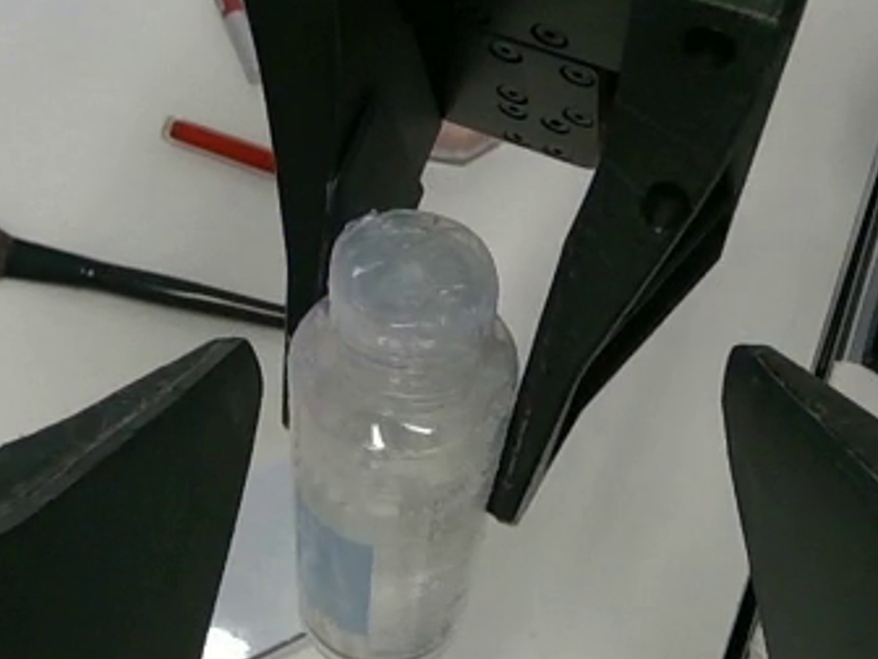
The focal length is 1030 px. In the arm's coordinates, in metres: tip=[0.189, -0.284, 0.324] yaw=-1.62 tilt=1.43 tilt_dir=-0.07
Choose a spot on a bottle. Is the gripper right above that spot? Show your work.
Bottle: pixel (401, 359)
Where the gripper would land: (468, 422)
Error right in the picture: about -0.012 m
Error up in the picture: about 0.006 m
Picture right, in the arm's axes = (cos(yaw), sin(yaw)) = (cos(-1.62), sin(-1.62)) = (-0.049, -0.999)
Picture up, in the arm's axes = (-sin(yaw), cos(yaw)) = (0.999, -0.049)
Move = error right * picture right + error up * picture up = -0.012 * (-0.049, -0.999) + 0.006 * (0.999, -0.049) = (0.007, 0.012) m
New position = tip + move = (0.189, -0.284) + (0.007, 0.012) = (0.196, -0.272) m
Distance to move = sqrt(0.007^2 + 0.012^2) = 0.014 m
Lined up (within 0.02 m)? 0.014 < 0.02, so yes
